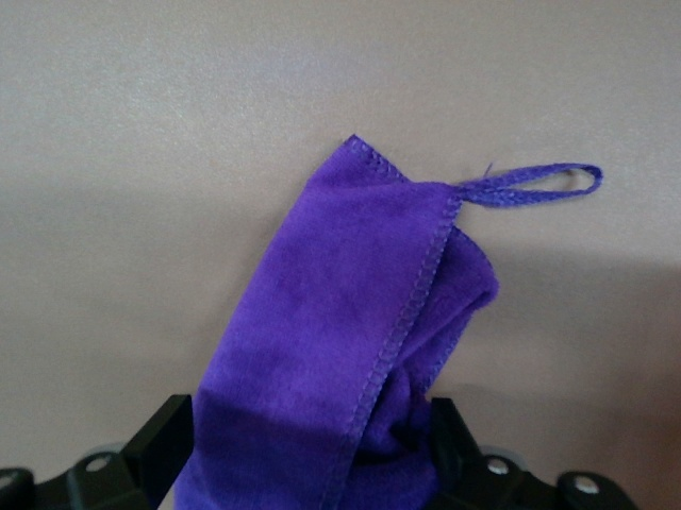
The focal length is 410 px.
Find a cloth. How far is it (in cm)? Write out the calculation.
Pixel: (351, 351)
Opposite edges: (256, 270), (441, 368)
Size in the image = √((441 - 256)² + (368 - 270)²) = 209 px
Actual size ≈ 7.8 cm
Distance = focal length × actual size / size in the image = 410 × 7.8 / 209 = 15.3 cm
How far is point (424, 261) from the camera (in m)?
0.14
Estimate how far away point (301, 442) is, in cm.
13.8
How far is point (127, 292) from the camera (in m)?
0.17
